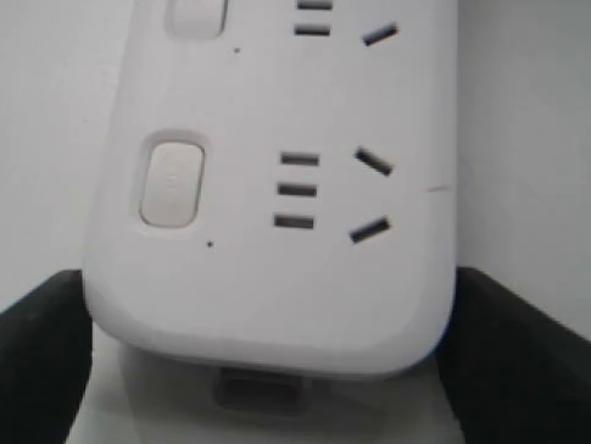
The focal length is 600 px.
> Depth of the spot at pixel [276, 436] from the viewer?
132 millimetres
> Depth of the spot at pixel [345, 248] from the viewer?
111 millimetres
> Depth of the spot at pixel [260, 306] from the viewer?
109 millimetres
> Depth of the spot at pixel [317, 155] from the viewer?
116 millimetres
> Depth of the spot at pixel [447, 303] from the viewer?
109 millimetres
